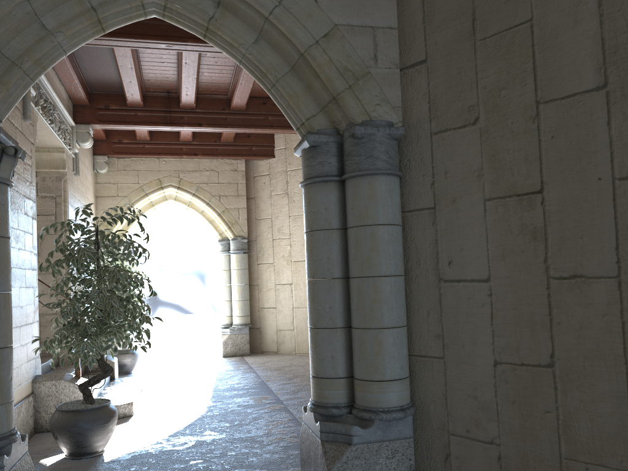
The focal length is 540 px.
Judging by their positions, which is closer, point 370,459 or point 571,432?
point 571,432

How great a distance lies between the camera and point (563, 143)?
2.05 m

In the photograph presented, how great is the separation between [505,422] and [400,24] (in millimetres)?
1873

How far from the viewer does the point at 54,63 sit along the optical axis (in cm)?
239

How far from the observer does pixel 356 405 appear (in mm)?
2489

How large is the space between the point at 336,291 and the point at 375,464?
2.58 feet

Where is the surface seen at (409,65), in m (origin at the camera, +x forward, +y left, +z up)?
(2.57, -0.45, 0.92)

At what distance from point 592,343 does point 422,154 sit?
109 centimetres

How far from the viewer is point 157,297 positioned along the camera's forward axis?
9.59m

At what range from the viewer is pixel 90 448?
3382mm

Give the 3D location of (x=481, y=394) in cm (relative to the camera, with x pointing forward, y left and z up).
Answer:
(230, -71, -57)

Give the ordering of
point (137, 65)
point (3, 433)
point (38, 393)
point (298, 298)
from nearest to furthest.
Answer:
1. point (3, 433)
2. point (38, 393)
3. point (137, 65)
4. point (298, 298)

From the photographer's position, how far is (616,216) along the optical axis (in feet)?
6.27

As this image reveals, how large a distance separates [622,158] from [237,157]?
263 inches

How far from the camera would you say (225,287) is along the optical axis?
322 inches

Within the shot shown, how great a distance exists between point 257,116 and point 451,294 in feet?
15.8

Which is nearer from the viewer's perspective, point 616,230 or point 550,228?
point 616,230

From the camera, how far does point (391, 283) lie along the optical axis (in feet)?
8.00

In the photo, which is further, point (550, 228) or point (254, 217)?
point (254, 217)

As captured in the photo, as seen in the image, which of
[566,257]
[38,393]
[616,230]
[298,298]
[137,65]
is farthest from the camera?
[298,298]

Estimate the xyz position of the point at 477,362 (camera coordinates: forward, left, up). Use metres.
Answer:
(2.32, -0.70, -0.43)

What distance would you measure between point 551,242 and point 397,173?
74 centimetres

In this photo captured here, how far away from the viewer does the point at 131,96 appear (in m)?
5.93
